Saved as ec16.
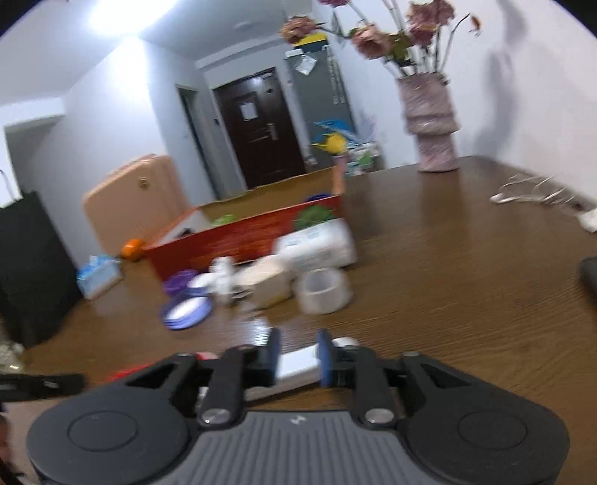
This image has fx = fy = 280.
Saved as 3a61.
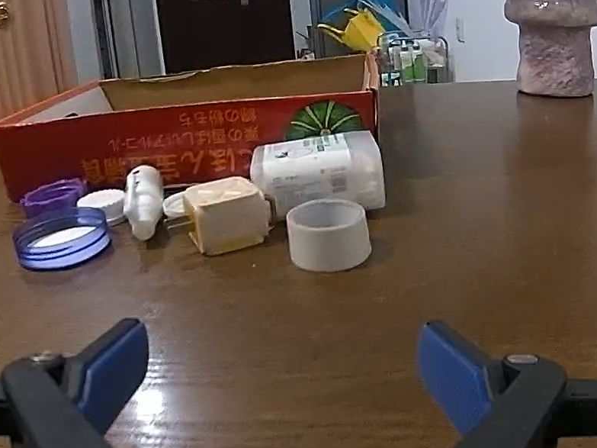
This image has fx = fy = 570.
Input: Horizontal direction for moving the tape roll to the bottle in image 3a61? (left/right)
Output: Left
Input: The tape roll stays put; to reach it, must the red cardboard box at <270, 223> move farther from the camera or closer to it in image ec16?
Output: Closer
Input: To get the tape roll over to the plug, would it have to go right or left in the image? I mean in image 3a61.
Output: Left
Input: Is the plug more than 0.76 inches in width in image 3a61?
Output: Yes
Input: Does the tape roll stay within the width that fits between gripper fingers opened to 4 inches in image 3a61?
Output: Yes
